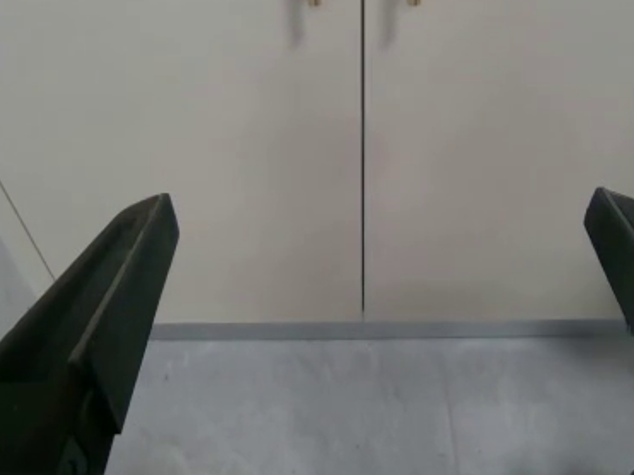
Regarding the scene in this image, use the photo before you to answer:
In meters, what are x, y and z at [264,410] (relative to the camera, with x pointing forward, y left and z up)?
(0.786, 0.075, -0.244)

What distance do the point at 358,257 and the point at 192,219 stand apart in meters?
0.200

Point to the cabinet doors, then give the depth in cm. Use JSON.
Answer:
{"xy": [363, 108], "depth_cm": 53.2}

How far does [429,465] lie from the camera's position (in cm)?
71.9

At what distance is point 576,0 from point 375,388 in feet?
1.838

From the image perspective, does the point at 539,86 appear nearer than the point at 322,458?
Yes

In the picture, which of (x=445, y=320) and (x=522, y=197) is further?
(x=445, y=320)

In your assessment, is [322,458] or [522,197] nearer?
[522,197]

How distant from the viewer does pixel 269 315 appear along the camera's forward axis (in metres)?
0.754

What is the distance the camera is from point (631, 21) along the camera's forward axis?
1.512 feet

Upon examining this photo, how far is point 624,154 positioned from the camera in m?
0.555

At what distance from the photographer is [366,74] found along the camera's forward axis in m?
0.505

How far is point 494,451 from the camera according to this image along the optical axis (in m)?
0.725

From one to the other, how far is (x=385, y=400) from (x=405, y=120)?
0.427m

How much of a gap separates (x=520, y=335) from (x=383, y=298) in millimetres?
260

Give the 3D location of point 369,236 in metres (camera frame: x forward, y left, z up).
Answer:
(0.648, -0.061, 0.001)

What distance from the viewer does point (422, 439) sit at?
0.743 meters

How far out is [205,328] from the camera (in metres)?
0.853
